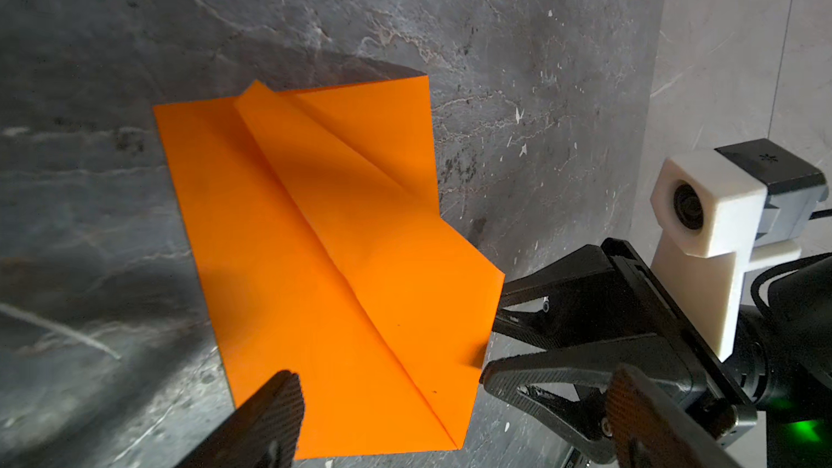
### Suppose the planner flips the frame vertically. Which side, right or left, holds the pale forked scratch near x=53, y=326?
left

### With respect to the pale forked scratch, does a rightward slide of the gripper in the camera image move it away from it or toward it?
away from it

